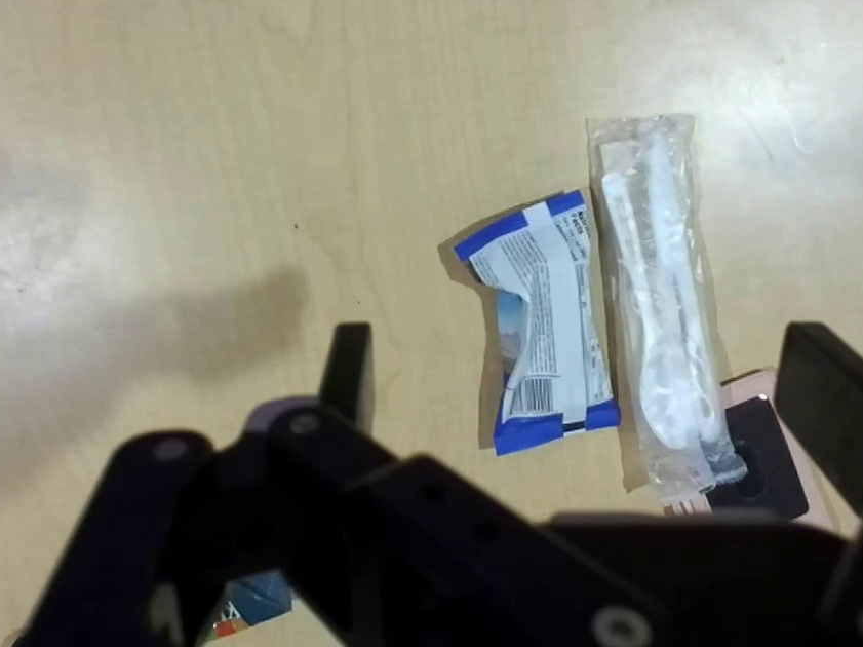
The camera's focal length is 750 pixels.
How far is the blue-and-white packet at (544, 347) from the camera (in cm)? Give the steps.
Actual size ≈ 12.7 cm
Endpoints: (517, 211), (562, 436)
Apparent size = √((562 − 517)² + (436 − 211)²) = 229 px
Distance = focal length × actual size ÷ apparent size = 750 × 12.7 ÷ 229 = 41.6 cm
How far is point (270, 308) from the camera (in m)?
0.410
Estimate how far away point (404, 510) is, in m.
0.088
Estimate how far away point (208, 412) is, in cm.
42.0
